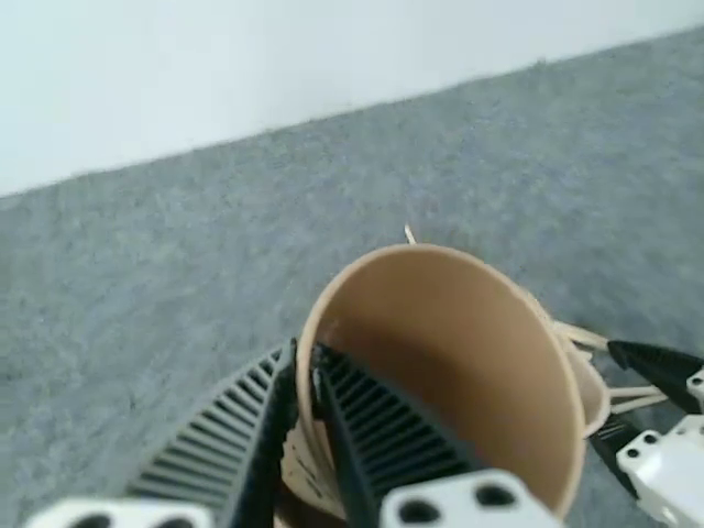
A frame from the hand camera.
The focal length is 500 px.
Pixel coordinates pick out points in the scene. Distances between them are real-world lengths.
**Question:** Say how far point (x=603, y=510) is from point (x=147, y=155). Round it.
**Answer:** 52 cm.

**Question:** Which of point (x=427, y=454) or point (x=164, y=243) is the shorter distance from the camera?
**Answer:** Point (x=427, y=454).

**Question:** How far is point (x=603, y=510) from where the picture was taken? Round it.
**Answer:** 33 cm.

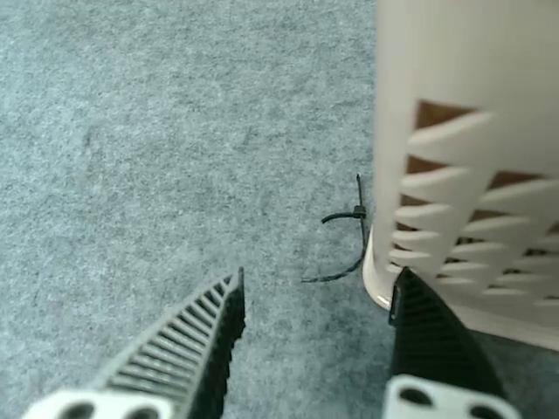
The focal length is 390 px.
**Question:** Say how far point (x=466, y=251) is from point (x=32, y=118). Round it.
**Answer:** 28 cm.

**Question:** Which of point (x=307, y=236) or point (x=466, y=251) is the shorter distance from the camera?
**Answer:** Point (x=466, y=251).

**Question:** How far is point (x=32, y=118) from where the picture was taken? Round it.
**Answer:** 27 cm.

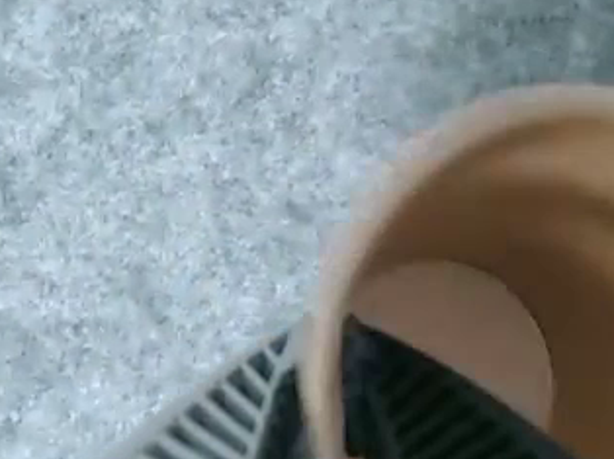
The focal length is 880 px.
**Question:** Say how far point (x=282, y=186) is from point (x=53, y=399). Round it.
**Answer:** 8 cm.

**Question:** How far is point (x=368, y=174) from where the picture was taken? Round it.
**Answer:** 21 cm.

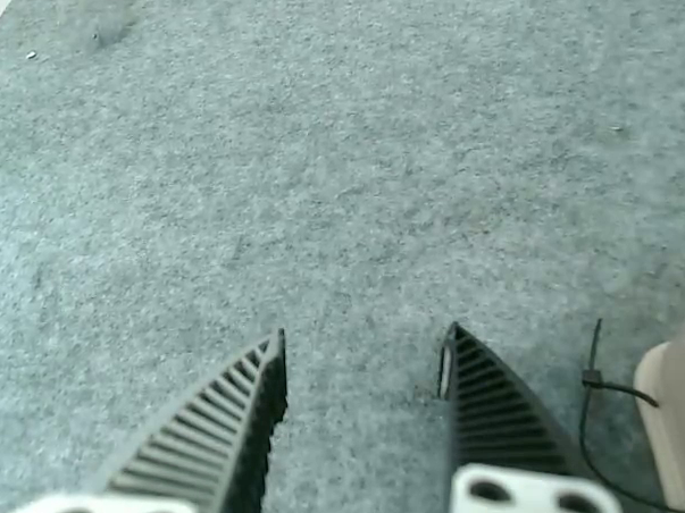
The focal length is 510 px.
**Question:** Say how far point (x=170, y=133) is from point (x=151, y=334). Round it.
**Answer:** 13 cm.

**Question:** How far is point (x=151, y=334) from where the picture was taken? Round it.
**Answer:** 23 cm.

